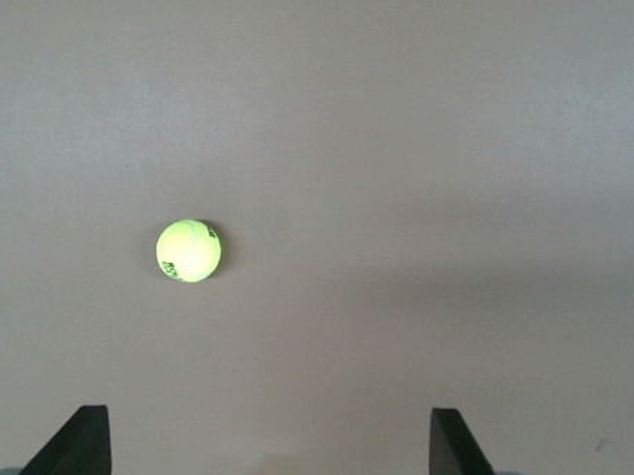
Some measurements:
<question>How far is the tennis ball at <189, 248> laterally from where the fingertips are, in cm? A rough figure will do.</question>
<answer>Left: 11 centimetres.</answer>
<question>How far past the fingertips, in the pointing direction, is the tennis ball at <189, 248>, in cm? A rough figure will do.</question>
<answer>Approximately 42 centimetres.</answer>
